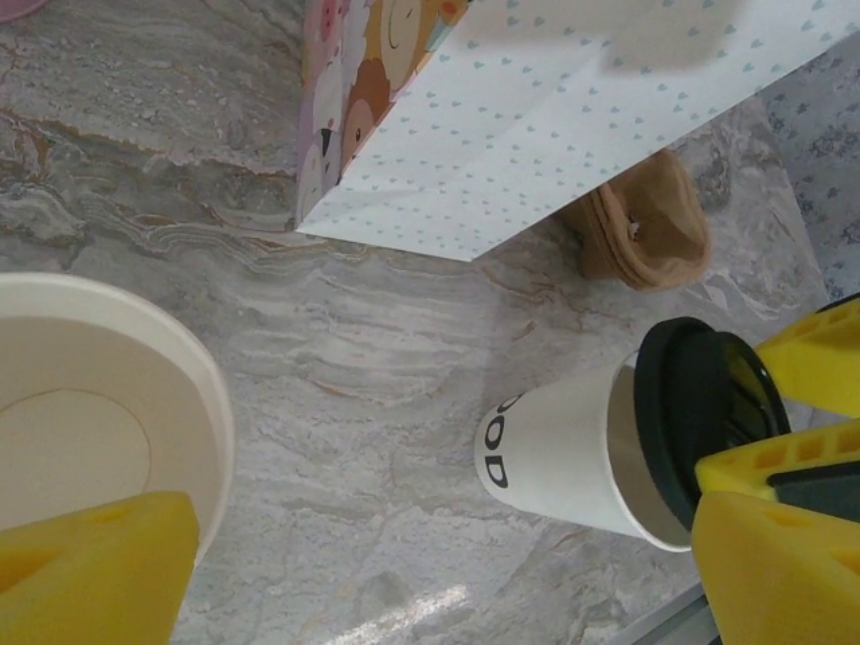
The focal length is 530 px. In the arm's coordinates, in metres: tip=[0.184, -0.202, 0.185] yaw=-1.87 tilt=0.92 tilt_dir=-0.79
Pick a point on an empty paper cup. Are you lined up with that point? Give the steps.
Empty paper cup: at (96, 417)
Where the gripper would land if it went straight down: (238, 510)
Gap right in the image ≈ -0.061 m
Gap up in the image ≈ 0.036 m
Image right, in the arm's axes = (cos(yaw), sin(yaw)) = (cos(-1.87), sin(-1.87)) = (-0.295, -0.956)
Image up, in the arm's axes = (-sin(yaw), cos(yaw)) = (0.956, -0.295)
Move = gap right × image right + gap up × image up = -0.061 × (-0.295, -0.956) + 0.036 × (0.956, -0.295) = (0.052, 0.048) m
Target = tip + move = (0.184, -0.202) + (0.052, 0.048) = (0.236, -0.154) m
Distance to move = √(0.052² + 0.048²) = 0.071 m
Lined up (within 0.02 m)? 0.071 ≥ 0.02, so no
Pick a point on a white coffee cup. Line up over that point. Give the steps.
White coffee cup: at (565, 450)
Where the gripper would land if it went straight down: (238, 510)
Gap right in the image ≈ 0.116 m
Gap up in the image ≈ 0.025 m
Image right, in the arm's axes = (cos(yaw), sin(yaw)) = (cos(-1.87), sin(-1.87)) = (-0.295, -0.956)
Image up, in the arm's axes = (-sin(yaw), cos(yaw)) = (0.956, -0.295)
Move = gap right × image right + gap up × image up = 0.116 × (-0.295, -0.956) + 0.025 × (0.956, -0.295) = (-0.010, -0.118) m
Target = tip + move = (0.184, -0.202) + (-0.010, -0.118) = (0.174, -0.320) m
Distance to move = √((-0.010)² + (-0.118)²) = 0.118 m
Lined up already (within 0.02 m)? 0.118 ≥ 0.02, so no
